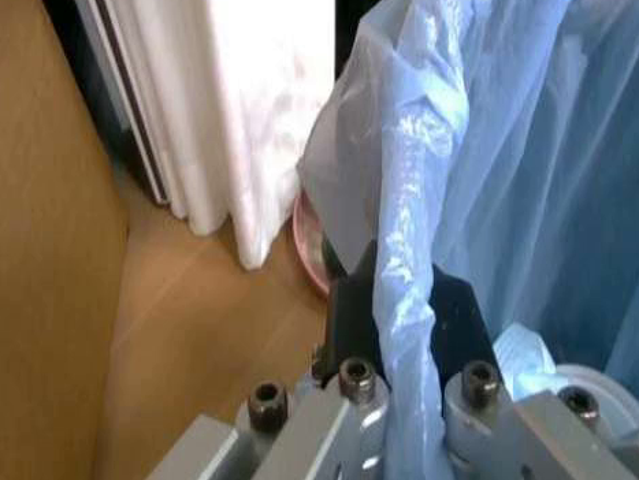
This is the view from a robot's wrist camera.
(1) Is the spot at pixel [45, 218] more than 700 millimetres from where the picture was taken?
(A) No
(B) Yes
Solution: A
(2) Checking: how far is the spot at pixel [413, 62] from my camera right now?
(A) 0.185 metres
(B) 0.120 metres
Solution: B
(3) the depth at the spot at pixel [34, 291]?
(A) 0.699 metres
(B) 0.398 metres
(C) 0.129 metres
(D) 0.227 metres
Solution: B
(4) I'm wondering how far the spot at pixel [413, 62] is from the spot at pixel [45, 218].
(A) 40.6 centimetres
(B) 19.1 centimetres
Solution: A
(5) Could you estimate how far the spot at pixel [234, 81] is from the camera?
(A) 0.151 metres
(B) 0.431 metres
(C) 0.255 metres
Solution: B
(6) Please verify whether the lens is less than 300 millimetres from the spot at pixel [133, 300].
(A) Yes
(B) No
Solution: B
